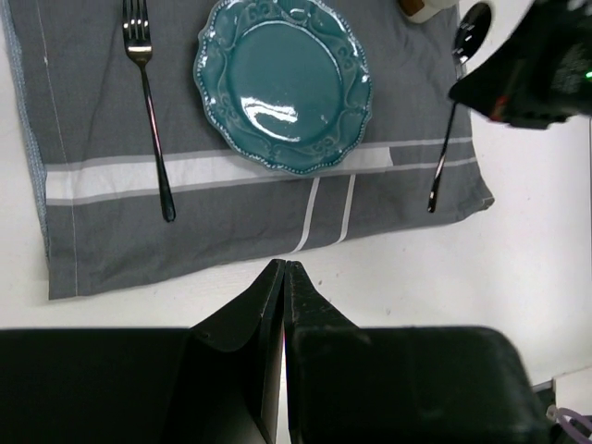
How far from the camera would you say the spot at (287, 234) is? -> around 39.1 centimeters
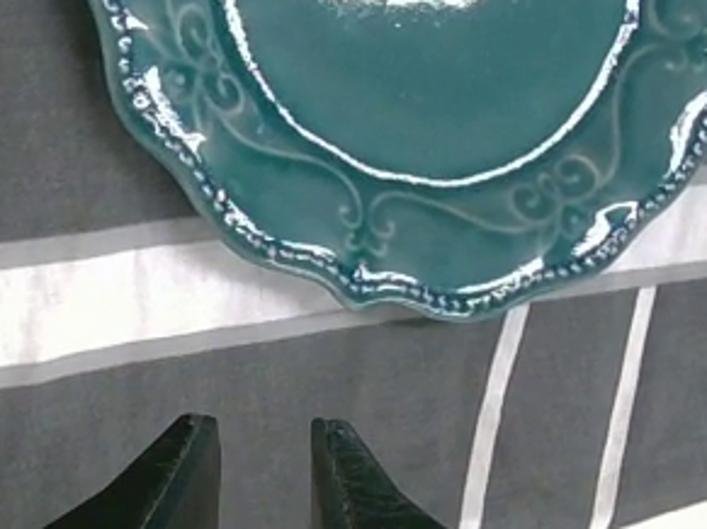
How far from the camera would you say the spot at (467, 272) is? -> around 27.5 centimeters
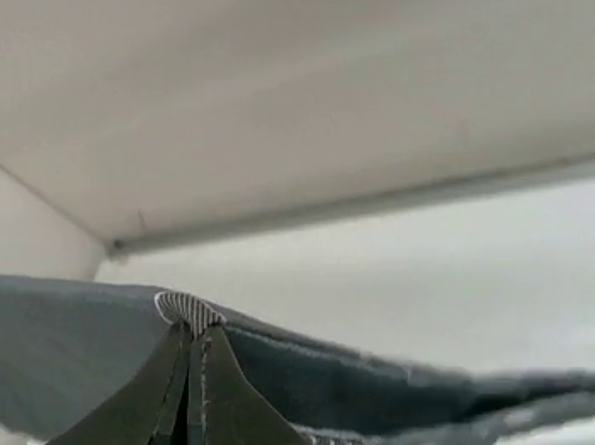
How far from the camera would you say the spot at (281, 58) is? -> around 66.5 centimeters
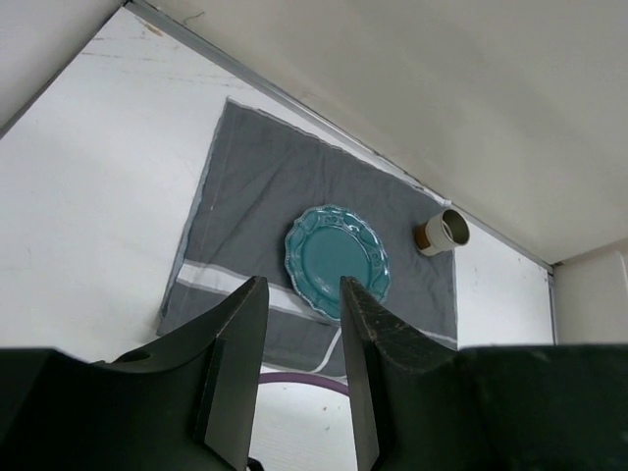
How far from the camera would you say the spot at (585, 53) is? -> around 57.1 centimeters
